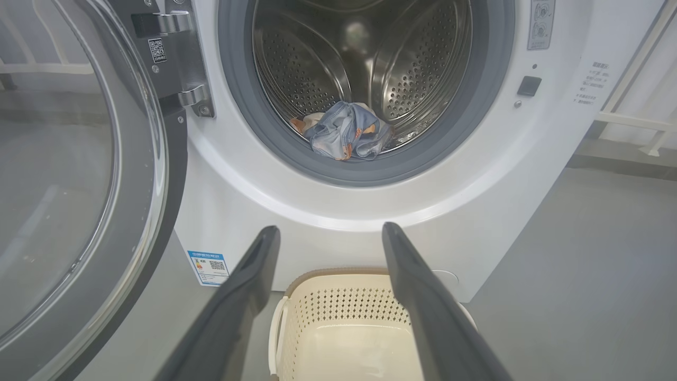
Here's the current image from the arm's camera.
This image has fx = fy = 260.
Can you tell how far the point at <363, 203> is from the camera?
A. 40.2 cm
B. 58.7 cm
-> A. 40.2 cm
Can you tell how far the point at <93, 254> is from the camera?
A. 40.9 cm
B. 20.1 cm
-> B. 20.1 cm
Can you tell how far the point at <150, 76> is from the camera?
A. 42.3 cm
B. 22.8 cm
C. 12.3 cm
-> B. 22.8 cm
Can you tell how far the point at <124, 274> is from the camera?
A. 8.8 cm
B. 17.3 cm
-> B. 17.3 cm
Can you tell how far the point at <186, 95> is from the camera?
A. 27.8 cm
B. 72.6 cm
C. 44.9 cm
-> A. 27.8 cm
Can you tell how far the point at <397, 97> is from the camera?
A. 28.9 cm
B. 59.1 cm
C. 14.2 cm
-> B. 59.1 cm
